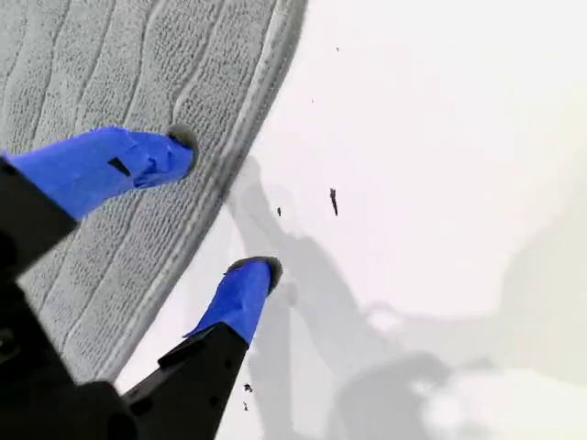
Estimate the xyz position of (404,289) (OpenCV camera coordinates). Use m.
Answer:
(0.036, 0.023, 0.139)

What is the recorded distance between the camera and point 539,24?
0.372 feet

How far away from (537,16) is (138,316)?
20.0cm

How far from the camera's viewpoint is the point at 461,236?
12.8cm

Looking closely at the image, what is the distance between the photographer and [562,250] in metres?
0.116

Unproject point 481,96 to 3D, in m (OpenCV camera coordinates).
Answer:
(0.054, -0.036, 0.122)

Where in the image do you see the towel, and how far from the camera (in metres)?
[110, 73], 0.194 metres

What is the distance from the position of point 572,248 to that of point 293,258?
0.089 metres

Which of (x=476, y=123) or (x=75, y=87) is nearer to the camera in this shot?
(x=476, y=123)

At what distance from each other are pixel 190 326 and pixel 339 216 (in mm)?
91

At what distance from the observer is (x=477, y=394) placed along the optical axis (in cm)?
13.1

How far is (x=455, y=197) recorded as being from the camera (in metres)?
0.128

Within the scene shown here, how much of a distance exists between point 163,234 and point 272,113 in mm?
76

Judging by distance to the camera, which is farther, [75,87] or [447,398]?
[75,87]

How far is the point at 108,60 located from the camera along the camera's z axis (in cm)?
19.4

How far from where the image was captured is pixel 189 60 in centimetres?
16.9

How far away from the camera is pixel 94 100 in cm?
20.1
